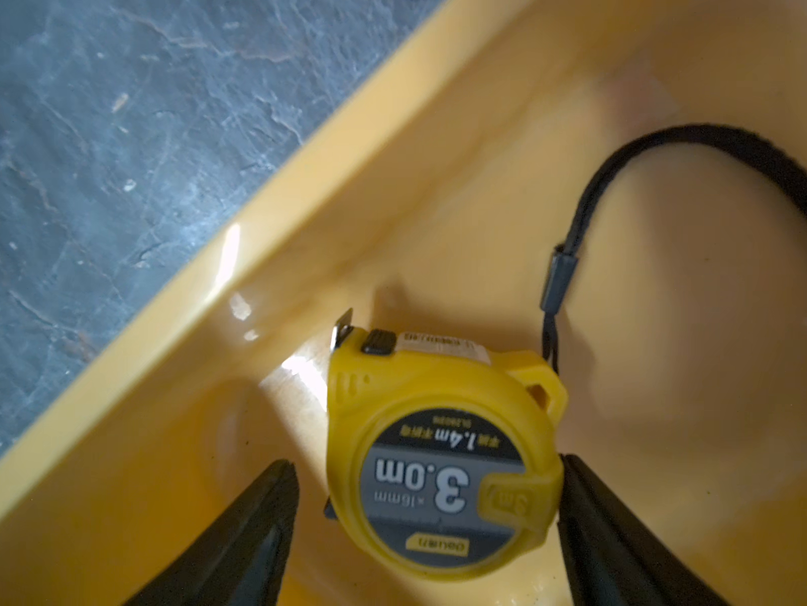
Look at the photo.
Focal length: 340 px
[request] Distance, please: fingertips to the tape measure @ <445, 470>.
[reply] Approximately 20 mm.
